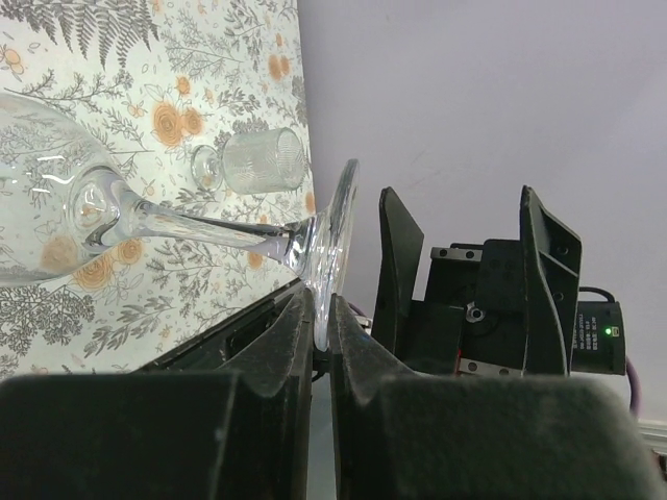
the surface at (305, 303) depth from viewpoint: 13.0 cm.
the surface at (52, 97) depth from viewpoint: 31.5 cm.
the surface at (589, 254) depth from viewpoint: 67.5 cm.
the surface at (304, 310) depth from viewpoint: 12.4 cm.
